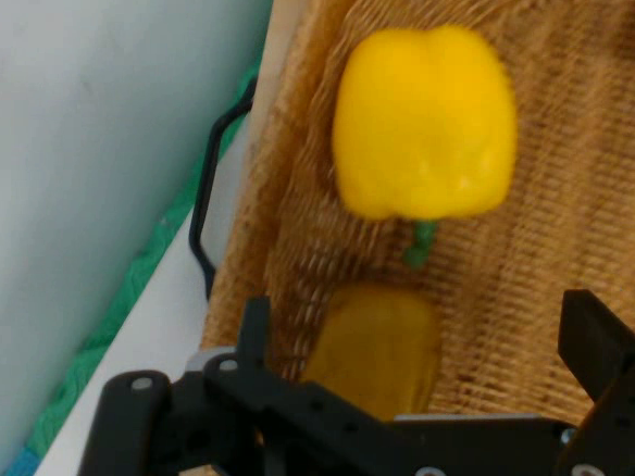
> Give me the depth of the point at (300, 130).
0.273 meters.
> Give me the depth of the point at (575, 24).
0.304 meters.
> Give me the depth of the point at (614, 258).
0.283 meters.
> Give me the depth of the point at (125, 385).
0.130 meters.
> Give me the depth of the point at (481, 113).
0.240 meters.
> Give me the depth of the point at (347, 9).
0.278 meters.
